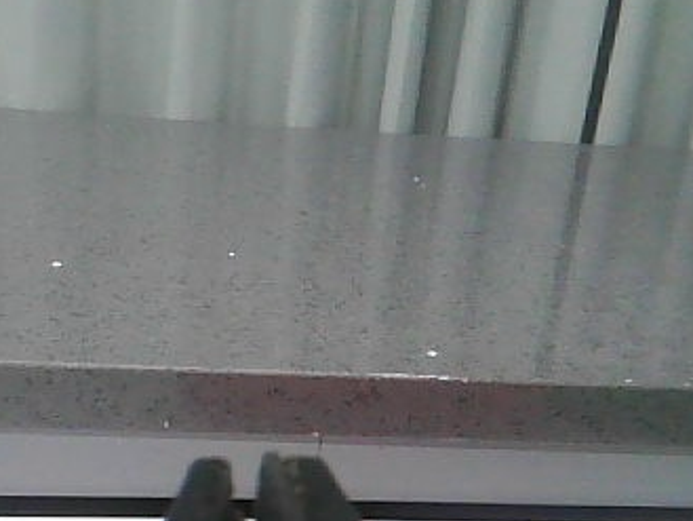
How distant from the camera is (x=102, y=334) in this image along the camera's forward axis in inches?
23.42

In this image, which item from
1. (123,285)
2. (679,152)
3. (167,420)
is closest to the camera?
(167,420)

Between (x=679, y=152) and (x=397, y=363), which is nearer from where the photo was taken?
(x=397, y=363)

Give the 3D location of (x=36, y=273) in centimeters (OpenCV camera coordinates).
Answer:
(-20.6, 0.8, 67.5)

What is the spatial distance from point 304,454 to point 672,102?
2.880 ft

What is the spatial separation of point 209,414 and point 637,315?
31.6cm

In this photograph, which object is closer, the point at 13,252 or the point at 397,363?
the point at 397,363

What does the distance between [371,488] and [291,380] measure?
92 millimetres

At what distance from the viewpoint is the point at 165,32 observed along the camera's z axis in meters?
1.153

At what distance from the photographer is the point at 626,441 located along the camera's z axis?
0.620 meters

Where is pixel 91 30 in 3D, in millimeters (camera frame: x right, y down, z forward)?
(-286, -258, 1153)

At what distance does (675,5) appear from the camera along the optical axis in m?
1.259

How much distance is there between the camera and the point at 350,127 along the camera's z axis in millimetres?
1249

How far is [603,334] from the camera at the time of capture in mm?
683

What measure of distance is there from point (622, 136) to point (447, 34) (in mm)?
255

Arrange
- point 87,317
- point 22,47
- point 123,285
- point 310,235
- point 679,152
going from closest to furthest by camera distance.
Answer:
point 87,317 < point 123,285 < point 310,235 < point 22,47 < point 679,152

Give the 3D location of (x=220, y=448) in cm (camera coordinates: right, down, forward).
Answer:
(-7.2, 10.8, 58.5)

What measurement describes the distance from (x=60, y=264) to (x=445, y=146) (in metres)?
0.607

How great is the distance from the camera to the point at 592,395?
60.6 centimetres

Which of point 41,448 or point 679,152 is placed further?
point 679,152

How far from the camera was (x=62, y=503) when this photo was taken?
591 millimetres

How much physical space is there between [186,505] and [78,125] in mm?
1064

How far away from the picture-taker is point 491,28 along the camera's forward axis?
1.211 meters
